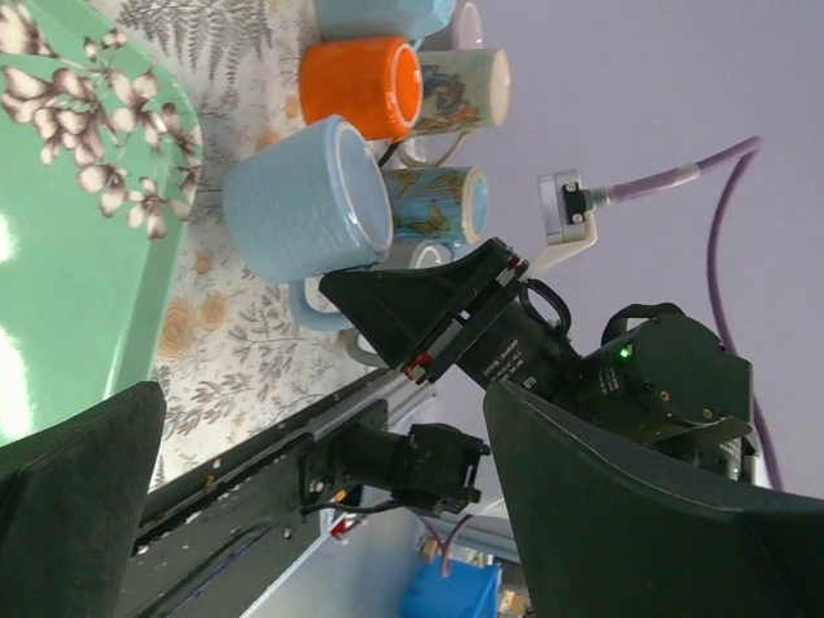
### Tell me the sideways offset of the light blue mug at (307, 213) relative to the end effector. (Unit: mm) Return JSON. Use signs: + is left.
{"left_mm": 15}

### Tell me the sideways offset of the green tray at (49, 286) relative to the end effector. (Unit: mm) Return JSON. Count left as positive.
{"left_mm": 149}

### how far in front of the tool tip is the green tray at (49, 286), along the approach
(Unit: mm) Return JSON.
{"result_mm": 117}

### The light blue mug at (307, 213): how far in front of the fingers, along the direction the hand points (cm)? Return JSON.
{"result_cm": 18.7}

